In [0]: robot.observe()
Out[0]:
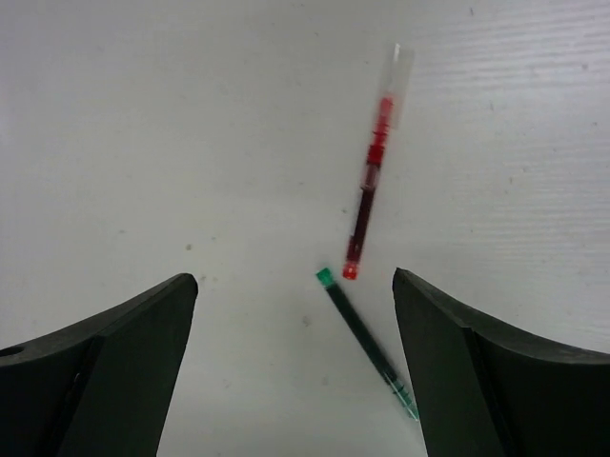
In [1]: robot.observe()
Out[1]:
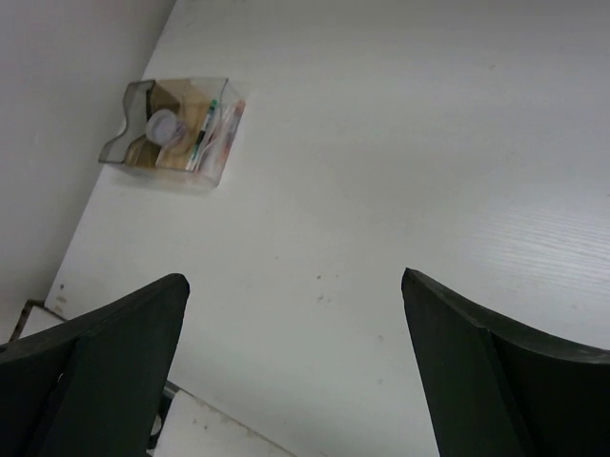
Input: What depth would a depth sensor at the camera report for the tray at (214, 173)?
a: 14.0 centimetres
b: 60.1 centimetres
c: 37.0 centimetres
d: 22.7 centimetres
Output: b: 60.1 centimetres
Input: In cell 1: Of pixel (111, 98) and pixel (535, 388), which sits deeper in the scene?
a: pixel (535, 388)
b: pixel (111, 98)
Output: b: pixel (111, 98)
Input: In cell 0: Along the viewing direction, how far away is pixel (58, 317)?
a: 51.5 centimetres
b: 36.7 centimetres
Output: b: 36.7 centimetres
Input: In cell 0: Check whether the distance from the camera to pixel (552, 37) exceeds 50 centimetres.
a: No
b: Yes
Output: a: No
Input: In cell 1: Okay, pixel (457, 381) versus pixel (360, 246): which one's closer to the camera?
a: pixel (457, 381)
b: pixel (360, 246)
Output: a: pixel (457, 381)
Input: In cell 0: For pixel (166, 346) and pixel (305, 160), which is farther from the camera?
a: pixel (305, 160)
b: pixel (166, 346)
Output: a: pixel (305, 160)
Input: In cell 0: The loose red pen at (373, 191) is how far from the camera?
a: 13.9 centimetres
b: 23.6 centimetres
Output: b: 23.6 centimetres
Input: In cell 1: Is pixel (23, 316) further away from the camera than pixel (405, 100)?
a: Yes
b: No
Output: a: Yes
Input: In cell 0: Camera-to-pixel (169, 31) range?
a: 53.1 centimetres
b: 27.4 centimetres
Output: b: 27.4 centimetres
